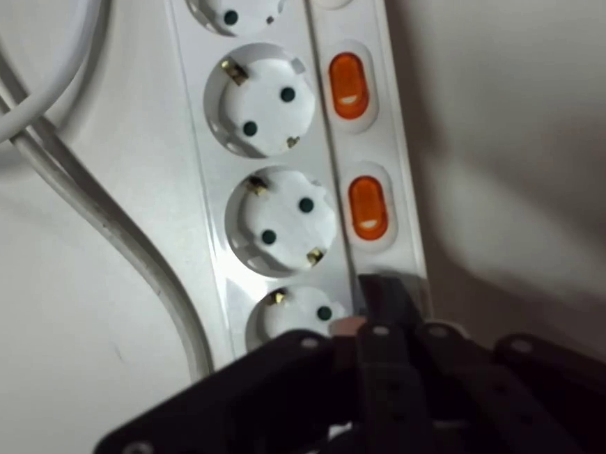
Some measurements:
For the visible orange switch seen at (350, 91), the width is 0.5 inches.
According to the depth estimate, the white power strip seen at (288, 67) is 7.4 inches from the camera.
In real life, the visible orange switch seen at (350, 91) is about 0.9 inches long.
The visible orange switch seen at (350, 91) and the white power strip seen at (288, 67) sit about 1.1 inches from each other.
